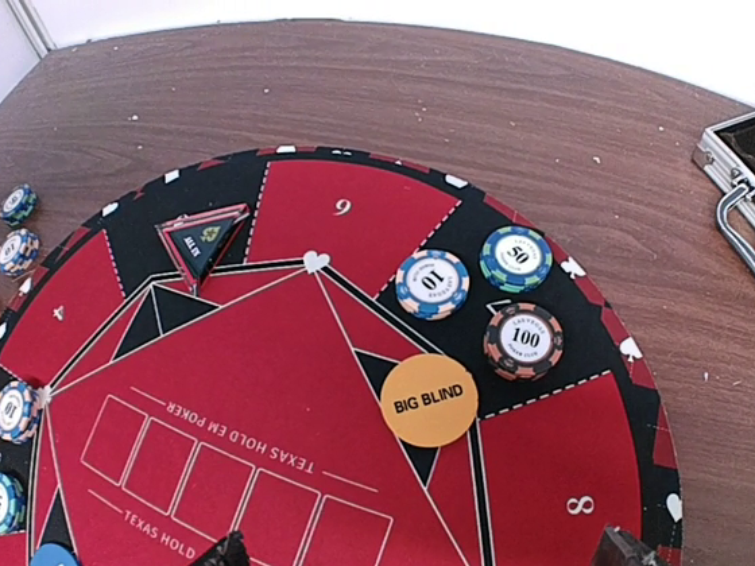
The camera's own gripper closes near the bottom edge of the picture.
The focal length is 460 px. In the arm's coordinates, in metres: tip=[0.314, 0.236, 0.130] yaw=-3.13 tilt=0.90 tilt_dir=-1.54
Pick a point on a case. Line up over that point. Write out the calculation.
Case: pixel (744, 151)
Going straight down, the gripper lands at: (431, 552)
Offset right in the image: about 0.260 m
Offset up in the image: about 0.254 m
Image right, in the arm's axes = (cos(yaw), sin(yaw)) = (cos(-3.13), sin(-3.13)) = (-1.000, -0.012)
Image up, in the arm's axes = (-sin(yaw), cos(yaw)) = (0.012, -1.000)
Move = offset right * image right + offset up * image up = 0.260 * (-1.000, -0.012) + 0.254 * (0.012, -1.000) = (-0.257, -0.257) m
Goal = tip + move = (0.314, 0.236) + (-0.257, -0.257) = (0.057, -0.021) m
Length of the move = sqrt((-0.257)^2 + (-0.257)^2) = 0.363 m
Already lined up (within 0.02 m)? 0.363 >= 0.02, so no
